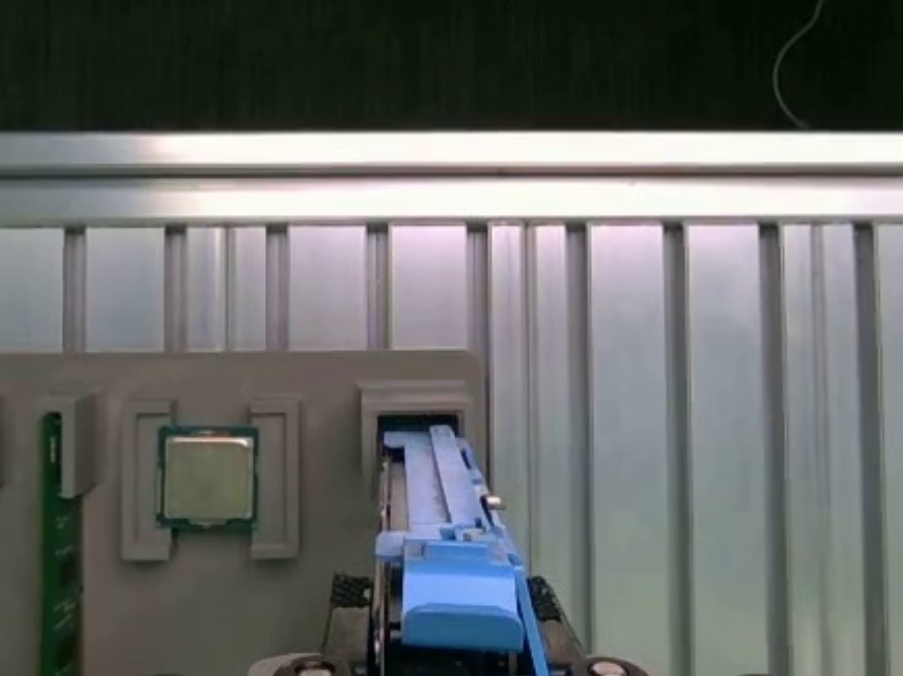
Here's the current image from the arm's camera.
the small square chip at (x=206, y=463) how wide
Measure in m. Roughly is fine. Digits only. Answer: 0.04
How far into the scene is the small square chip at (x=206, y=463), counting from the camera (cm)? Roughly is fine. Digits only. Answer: 30
